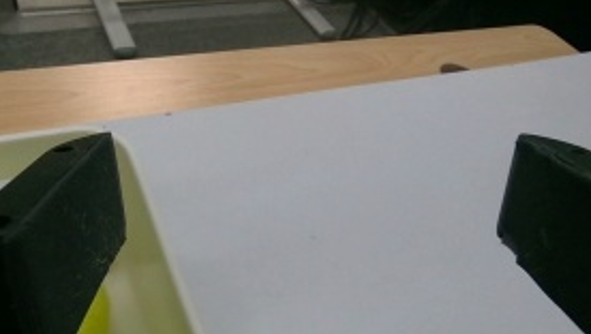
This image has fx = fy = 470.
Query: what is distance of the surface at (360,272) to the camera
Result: Depth: 29.1 centimetres.
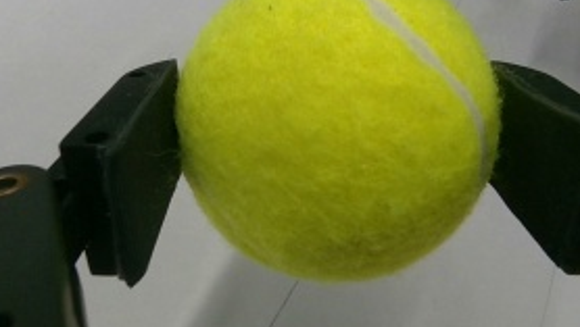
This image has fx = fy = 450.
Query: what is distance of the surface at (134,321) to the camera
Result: Depth: 15.7 centimetres.
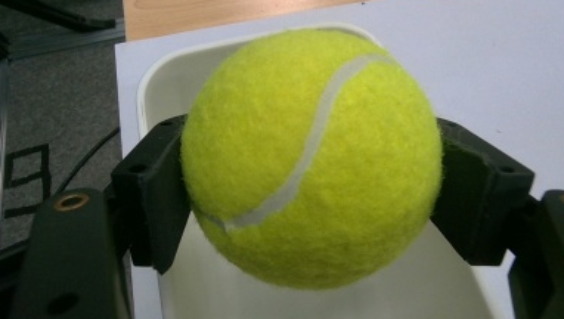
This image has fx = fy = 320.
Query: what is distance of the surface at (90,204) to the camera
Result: Depth: 7.2 centimetres.
